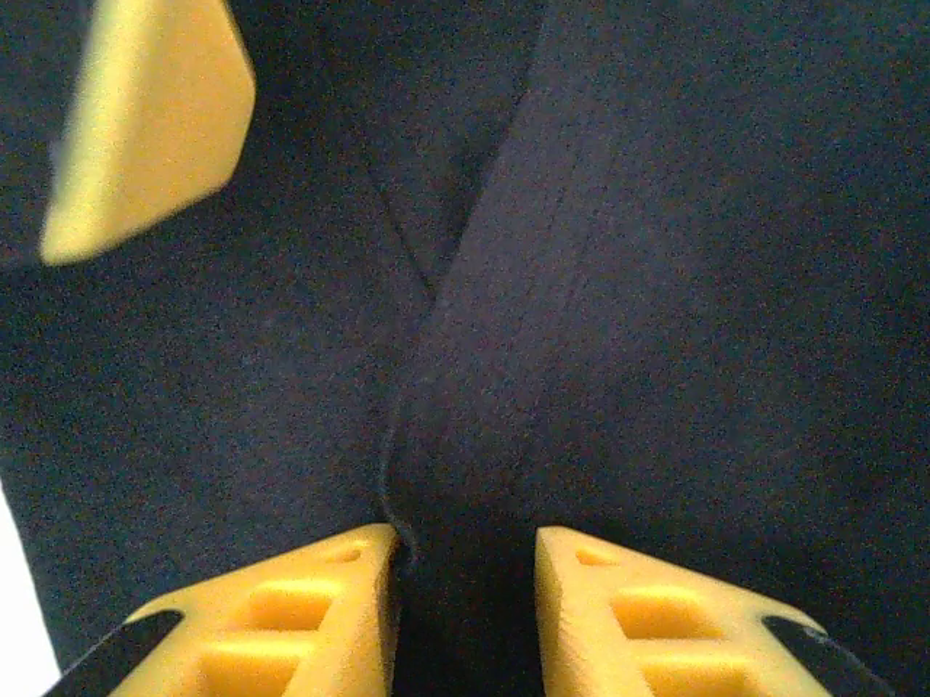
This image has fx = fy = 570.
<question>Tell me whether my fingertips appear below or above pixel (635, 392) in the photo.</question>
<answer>below</answer>
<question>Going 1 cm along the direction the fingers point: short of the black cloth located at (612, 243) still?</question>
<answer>yes</answer>
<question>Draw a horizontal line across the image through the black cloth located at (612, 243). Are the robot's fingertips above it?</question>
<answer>no</answer>
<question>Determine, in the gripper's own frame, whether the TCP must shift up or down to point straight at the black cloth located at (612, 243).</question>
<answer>up</answer>
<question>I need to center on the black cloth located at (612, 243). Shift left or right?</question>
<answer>right</answer>
